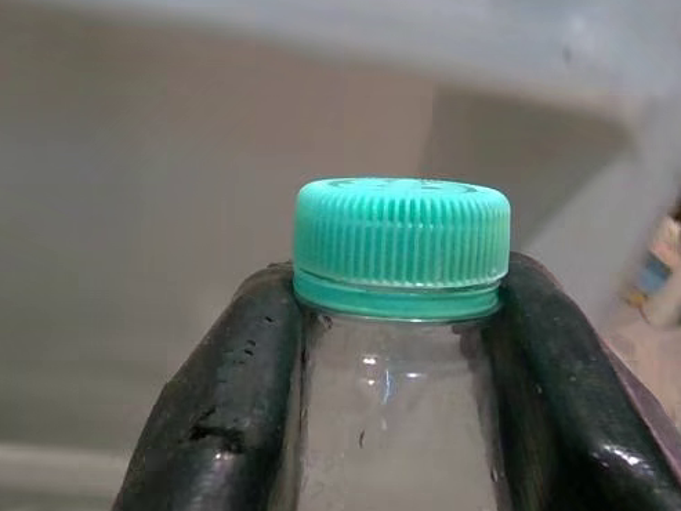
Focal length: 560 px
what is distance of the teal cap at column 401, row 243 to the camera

2.9 inches

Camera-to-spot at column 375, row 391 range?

3.2 inches

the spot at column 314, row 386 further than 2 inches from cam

Yep

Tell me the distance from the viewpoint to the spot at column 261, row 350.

2.7 inches

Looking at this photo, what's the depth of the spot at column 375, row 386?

3.2 inches

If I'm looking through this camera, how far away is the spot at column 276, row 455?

2.4 inches

